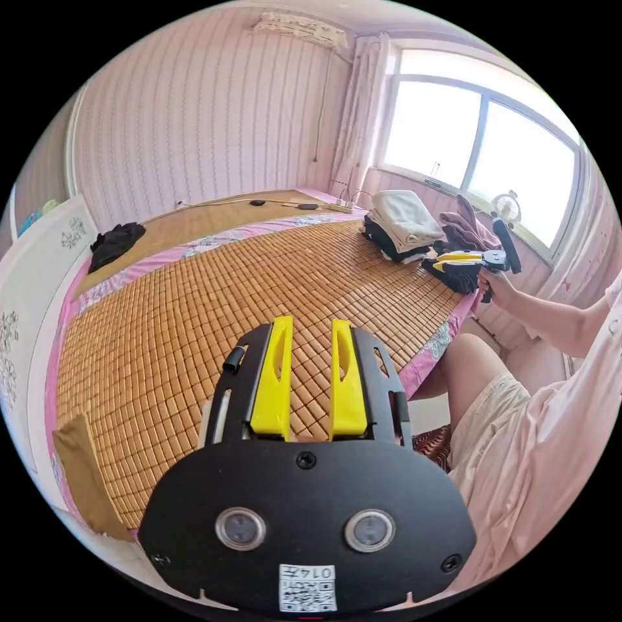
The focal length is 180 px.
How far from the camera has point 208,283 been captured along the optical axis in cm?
55.3

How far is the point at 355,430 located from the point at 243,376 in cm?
5.3

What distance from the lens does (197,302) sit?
0.487m

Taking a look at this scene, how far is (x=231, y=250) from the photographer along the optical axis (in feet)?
2.310

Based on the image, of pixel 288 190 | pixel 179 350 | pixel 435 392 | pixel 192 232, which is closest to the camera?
pixel 179 350

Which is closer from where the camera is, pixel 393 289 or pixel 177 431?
pixel 177 431

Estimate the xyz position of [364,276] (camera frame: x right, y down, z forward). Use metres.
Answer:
(0.194, -0.157, 0.665)

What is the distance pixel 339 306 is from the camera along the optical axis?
54.0 centimetres

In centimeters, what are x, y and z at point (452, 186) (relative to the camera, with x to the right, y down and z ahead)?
(131.3, -123.9, 113.6)

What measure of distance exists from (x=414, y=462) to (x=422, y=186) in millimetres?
2049

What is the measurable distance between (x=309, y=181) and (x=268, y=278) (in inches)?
73.02

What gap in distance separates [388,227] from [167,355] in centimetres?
89.0

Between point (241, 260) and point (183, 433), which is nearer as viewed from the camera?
point (183, 433)

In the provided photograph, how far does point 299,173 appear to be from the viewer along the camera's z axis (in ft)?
5.363

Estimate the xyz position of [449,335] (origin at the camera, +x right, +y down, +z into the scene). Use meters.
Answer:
(0.471, 0.063, 0.528)

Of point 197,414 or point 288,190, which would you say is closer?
point 197,414

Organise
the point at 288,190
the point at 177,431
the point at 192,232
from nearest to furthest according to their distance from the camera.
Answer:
the point at 177,431
the point at 192,232
the point at 288,190

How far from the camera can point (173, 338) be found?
15.61 inches

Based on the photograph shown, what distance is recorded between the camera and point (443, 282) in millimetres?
720

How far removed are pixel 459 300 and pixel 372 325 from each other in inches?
19.72

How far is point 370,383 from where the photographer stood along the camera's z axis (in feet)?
0.254

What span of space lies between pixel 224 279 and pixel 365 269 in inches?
20.81

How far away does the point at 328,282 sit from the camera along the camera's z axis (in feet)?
2.017
